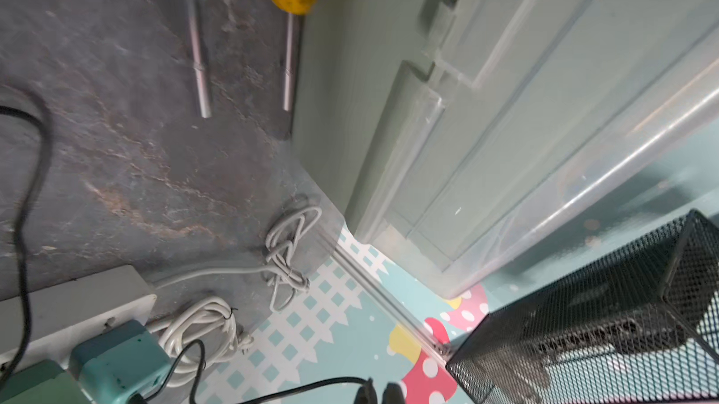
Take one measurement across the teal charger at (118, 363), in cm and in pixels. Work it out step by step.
Actual size: about 4.9 cm
Edge pixels: (96, 335), (141, 393)
Apparent size = sqrt((141 - 96)^2 + (393 - 335)^2) = 73 px
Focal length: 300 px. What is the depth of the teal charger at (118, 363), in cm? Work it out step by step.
Distance = focal length * actual size / apparent size = 300 * 4.9 / 73 = 20.1 cm
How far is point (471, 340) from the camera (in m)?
0.515
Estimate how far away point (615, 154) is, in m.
0.137
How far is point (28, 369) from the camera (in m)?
0.175
